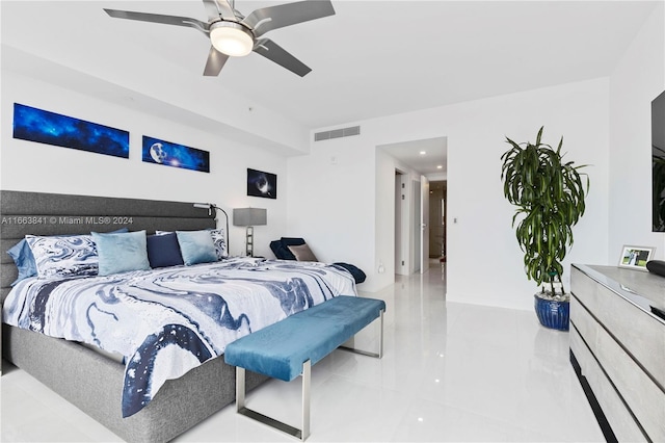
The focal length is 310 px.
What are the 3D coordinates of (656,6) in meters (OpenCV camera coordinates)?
(2.57, -1.70, 2.44)

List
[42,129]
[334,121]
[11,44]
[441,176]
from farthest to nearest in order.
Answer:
[441,176]
[334,121]
[42,129]
[11,44]

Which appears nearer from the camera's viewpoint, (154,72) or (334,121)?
(154,72)

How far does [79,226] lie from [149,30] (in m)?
1.94

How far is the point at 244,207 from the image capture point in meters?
4.88

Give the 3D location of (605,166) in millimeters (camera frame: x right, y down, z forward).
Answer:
(3225, -645, 3633)

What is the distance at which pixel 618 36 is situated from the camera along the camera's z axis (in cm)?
286

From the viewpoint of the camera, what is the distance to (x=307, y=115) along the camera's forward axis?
195 inches

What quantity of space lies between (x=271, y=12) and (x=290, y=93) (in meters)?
2.27

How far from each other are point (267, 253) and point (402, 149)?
2.95m

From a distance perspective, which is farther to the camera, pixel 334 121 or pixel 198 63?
pixel 334 121

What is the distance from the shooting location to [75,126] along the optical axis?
9.79ft

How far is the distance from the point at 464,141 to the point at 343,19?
8.53 feet

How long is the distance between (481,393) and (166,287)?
7.39 feet

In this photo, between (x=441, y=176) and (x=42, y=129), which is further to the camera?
(x=441, y=176)

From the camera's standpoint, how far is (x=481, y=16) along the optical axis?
2.58m

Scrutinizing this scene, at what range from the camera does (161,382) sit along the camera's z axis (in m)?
1.46

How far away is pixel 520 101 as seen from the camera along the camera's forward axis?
4.05 meters

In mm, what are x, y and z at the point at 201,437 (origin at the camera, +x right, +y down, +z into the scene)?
(-712, 1168, 1665)

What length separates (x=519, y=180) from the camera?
133 inches

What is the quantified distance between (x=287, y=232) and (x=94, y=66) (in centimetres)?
375

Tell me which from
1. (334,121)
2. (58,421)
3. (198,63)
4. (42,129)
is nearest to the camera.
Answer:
(58,421)

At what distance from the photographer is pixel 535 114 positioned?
13.0ft
